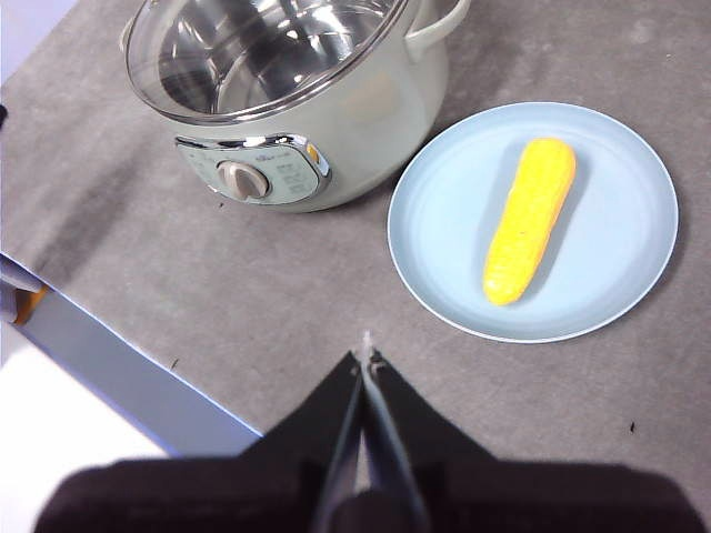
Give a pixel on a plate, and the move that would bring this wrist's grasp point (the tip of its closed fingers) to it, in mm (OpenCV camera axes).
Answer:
(617, 222), offset (182, -56, 228)

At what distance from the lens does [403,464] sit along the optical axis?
0.08 m

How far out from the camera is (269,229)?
0.46 metres

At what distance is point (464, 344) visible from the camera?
1.183ft

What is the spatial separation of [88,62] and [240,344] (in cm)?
50.4

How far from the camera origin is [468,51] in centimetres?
48.3

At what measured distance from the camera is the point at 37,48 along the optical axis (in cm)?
73.8

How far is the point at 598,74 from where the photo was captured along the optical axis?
0.43m

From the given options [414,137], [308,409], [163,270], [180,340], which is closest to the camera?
[308,409]

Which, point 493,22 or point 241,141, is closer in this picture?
point 241,141

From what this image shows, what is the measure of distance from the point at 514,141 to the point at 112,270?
396mm

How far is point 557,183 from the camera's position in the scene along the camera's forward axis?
1.161ft

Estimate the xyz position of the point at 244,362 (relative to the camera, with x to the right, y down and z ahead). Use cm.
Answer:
(-9.7, 8.0, 40.8)

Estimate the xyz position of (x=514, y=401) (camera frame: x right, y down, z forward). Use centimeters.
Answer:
(10.0, 9.1, 33.4)

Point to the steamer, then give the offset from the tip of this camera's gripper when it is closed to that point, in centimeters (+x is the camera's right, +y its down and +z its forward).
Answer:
[299,99], offset (-4.2, -13.4, 19.2)

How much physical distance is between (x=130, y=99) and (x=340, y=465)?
0.64m

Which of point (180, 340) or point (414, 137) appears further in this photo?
point (180, 340)

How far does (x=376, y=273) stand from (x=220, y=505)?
35.7cm

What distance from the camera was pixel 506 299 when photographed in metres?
0.34
